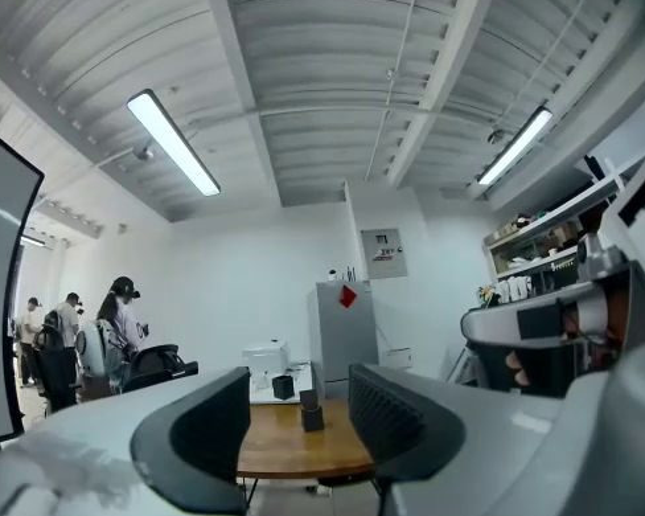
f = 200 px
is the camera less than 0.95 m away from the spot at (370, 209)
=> No.
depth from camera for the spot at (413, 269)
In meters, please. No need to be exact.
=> 2.2 m.
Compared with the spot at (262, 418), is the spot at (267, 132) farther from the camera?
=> Yes.
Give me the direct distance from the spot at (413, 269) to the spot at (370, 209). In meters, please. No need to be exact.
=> 0.8 m.
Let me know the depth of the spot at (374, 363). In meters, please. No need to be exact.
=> 1.6 m.
